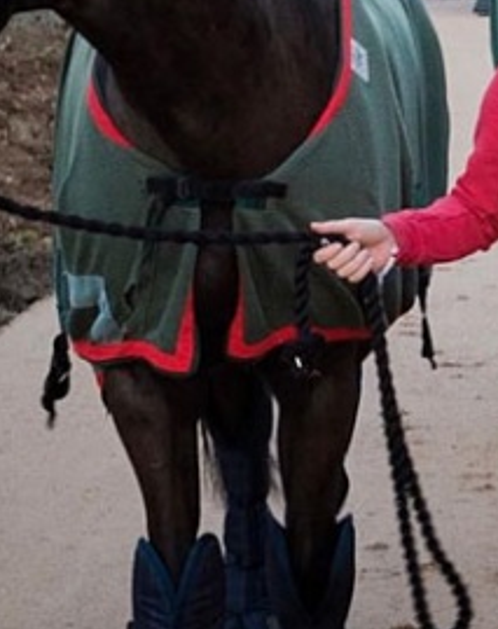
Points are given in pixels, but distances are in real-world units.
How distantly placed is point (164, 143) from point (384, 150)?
489mm

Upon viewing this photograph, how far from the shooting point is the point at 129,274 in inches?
145

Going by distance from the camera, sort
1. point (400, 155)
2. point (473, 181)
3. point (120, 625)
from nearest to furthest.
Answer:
point (473, 181), point (400, 155), point (120, 625)

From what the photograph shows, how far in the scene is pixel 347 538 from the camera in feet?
13.3

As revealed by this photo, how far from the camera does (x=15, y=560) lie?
5.64m

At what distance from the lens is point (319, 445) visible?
3.91 metres

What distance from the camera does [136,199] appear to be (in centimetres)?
365

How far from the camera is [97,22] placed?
133 inches

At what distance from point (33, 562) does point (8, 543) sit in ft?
0.59

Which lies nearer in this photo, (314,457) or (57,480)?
(314,457)

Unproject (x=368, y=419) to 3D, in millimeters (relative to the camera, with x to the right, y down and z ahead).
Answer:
(390, 343, 7145)

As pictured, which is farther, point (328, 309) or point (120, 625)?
point (120, 625)

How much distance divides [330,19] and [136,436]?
31.5 inches

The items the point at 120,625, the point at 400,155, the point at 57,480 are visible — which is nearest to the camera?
the point at 400,155

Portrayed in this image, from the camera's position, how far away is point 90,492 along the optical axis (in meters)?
6.27

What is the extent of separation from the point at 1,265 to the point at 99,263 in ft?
22.4

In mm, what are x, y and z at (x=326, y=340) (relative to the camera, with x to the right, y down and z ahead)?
(134, 45, 3799)

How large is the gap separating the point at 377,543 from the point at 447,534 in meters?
0.19

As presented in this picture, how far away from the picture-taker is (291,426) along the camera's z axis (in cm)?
391

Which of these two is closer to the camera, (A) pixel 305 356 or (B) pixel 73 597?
(A) pixel 305 356

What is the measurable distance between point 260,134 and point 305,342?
36cm

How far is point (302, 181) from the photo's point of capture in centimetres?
364

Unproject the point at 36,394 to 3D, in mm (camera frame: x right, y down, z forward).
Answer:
(-745, 278, 7653)
